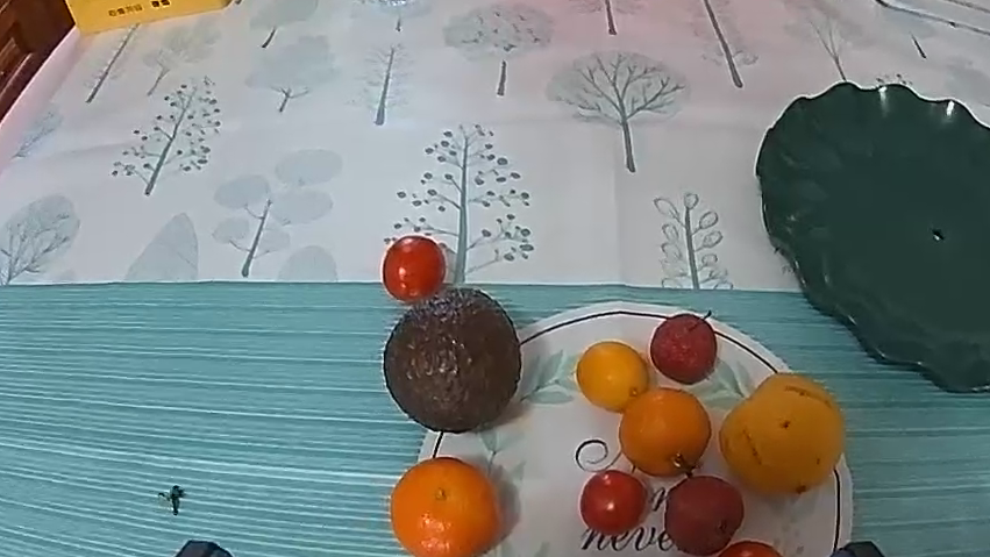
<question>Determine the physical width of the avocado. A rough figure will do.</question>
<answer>60 millimetres</answer>
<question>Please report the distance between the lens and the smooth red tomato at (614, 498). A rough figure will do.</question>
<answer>297 millimetres</answer>
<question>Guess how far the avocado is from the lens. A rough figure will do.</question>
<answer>302 millimetres</answer>
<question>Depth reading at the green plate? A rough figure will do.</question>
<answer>390 millimetres</answer>
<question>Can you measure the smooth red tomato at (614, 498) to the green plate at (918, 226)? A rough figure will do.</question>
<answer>265 millimetres</answer>
